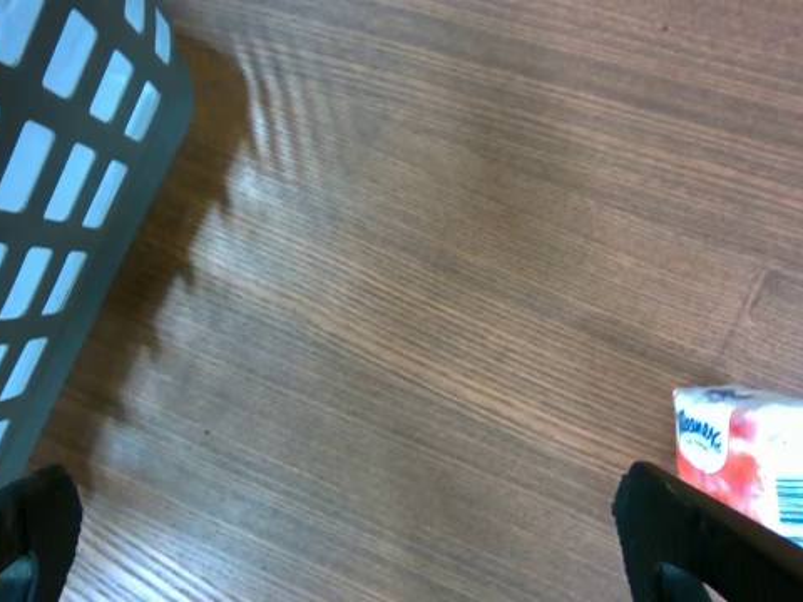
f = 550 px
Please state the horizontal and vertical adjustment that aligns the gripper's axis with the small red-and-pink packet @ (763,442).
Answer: Right 126 mm; down 37 mm.
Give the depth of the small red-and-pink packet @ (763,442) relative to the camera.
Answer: 162 mm.
